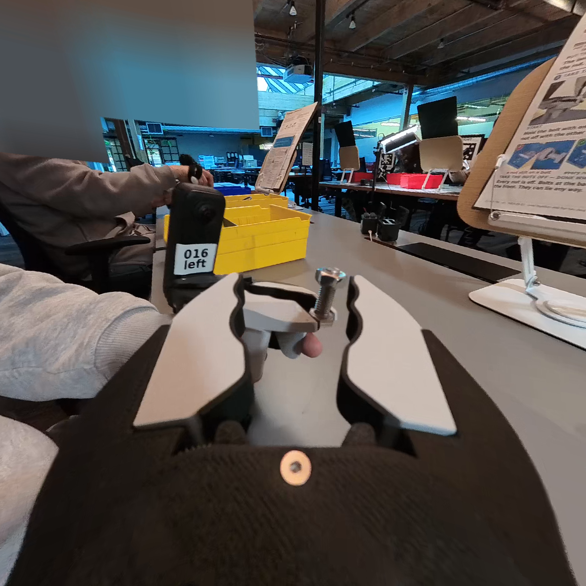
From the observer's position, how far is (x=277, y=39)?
493.5 centimetres

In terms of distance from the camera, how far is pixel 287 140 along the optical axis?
128.8cm

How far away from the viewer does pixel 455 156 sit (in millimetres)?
1720

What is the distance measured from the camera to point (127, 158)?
2071mm

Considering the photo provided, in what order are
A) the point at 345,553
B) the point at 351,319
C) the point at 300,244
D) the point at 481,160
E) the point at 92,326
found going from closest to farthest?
the point at 345,553, the point at 351,319, the point at 92,326, the point at 481,160, the point at 300,244

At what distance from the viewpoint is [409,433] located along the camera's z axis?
2.42 inches

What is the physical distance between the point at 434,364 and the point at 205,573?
72 millimetres

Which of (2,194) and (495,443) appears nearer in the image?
(495,443)

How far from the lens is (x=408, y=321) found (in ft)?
0.313

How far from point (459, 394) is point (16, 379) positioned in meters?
0.349

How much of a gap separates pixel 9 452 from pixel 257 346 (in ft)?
0.602

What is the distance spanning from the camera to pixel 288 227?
552 mm

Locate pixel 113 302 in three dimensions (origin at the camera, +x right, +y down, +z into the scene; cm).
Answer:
(-19.2, 0.9, 27.9)

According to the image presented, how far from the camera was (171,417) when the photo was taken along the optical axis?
0.209ft

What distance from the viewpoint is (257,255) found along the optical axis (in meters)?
0.548

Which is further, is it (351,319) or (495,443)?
(351,319)

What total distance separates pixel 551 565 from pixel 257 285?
0.634 feet

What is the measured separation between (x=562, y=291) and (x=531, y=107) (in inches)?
11.83

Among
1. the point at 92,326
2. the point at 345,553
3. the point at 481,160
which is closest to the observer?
the point at 345,553

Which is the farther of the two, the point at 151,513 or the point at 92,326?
the point at 92,326

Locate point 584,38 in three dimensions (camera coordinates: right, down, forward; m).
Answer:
(0.367, -0.321, 0.313)

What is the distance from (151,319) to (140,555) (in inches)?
10.42

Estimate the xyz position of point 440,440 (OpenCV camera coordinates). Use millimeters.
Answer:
(34, 34, 59)
